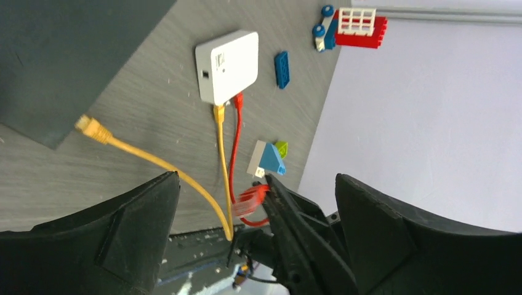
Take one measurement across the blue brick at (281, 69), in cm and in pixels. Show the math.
Actual span ≈ 6.7 cm
Opposite edges: (281, 52), (283, 88)
Span in the image = sqrt((283 - 281)^2 + (88 - 52)^2) = 36 px
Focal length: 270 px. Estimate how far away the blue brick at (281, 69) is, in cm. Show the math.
Distance from the camera = focal length * actual span / span in the image = 270 * 6.7 / 36 = 50.2 cm
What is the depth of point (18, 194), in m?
0.18
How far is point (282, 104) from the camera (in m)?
0.55
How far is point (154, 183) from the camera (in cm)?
12.4
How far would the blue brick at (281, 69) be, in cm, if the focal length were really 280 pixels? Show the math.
Distance from the camera = focal length * actual span / span in the image = 280 * 6.7 / 36 = 52.1 cm
